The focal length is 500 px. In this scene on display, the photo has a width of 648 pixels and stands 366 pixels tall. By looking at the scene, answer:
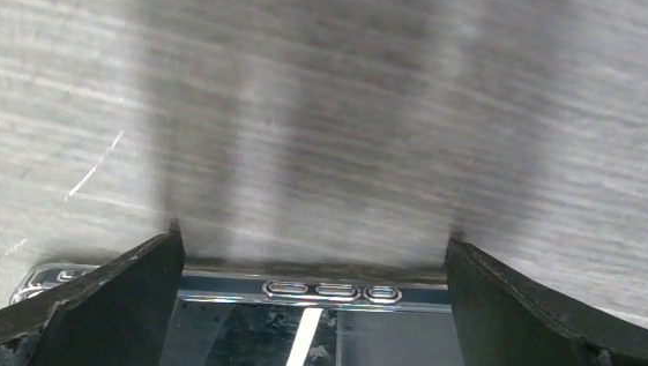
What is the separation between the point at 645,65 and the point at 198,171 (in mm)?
118

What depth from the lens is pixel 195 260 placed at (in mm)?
157

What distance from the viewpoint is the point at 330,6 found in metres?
0.117

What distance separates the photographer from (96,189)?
14.4cm

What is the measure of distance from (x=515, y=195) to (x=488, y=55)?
0.043 meters

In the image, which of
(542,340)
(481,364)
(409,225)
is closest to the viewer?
(542,340)

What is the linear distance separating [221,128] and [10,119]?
0.056 metres

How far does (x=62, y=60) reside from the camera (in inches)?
4.88

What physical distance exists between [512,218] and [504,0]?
2.47 inches

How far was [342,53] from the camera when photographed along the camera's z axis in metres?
0.122

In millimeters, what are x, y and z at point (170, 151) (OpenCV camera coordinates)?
(-42, -9, 137)

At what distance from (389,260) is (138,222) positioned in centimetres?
7.8

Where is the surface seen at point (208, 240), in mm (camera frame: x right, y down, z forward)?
(-35, 18, 153)

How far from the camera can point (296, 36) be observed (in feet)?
0.395

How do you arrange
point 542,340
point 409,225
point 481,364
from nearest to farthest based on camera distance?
point 542,340 < point 481,364 < point 409,225

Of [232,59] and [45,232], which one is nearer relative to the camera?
[232,59]

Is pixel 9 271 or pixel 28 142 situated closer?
pixel 28 142

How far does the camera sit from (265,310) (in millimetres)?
163

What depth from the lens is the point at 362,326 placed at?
0.166 metres

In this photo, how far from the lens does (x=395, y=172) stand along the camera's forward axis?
0.457 feet

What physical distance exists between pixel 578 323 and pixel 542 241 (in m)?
0.071

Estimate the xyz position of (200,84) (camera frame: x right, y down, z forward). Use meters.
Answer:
(-0.031, -0.025, 0.127)

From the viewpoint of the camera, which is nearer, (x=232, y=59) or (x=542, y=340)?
(x=542, y=340)
